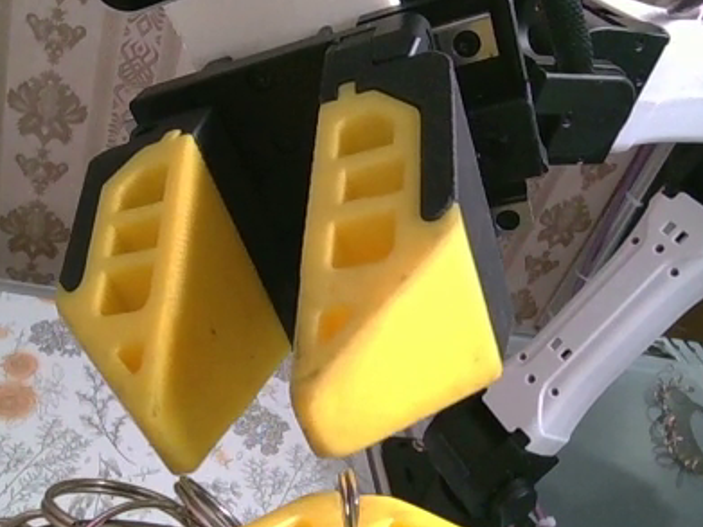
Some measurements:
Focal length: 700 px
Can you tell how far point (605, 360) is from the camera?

47.4cm

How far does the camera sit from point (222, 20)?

15.7cm

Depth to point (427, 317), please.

10.4cm

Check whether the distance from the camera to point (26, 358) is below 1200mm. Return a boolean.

true

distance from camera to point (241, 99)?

15.5cm

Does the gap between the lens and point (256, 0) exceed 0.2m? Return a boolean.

false

